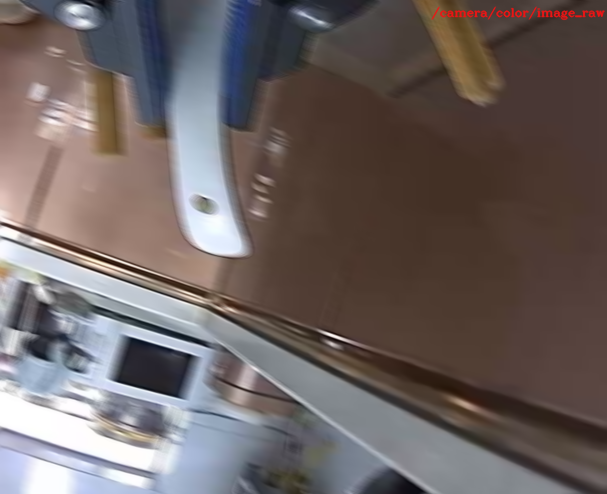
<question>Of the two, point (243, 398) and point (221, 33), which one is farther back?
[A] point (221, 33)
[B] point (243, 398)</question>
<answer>[B]</answer>
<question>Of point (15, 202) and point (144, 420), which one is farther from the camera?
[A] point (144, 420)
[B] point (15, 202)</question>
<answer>[A]</answer>
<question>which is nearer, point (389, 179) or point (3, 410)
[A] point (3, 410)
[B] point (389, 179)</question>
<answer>[B]</answer>
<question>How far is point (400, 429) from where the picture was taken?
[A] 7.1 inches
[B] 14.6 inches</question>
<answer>[B]</answer>
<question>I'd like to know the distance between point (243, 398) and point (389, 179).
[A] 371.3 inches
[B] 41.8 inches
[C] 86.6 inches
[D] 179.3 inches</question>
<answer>[B]</answer>
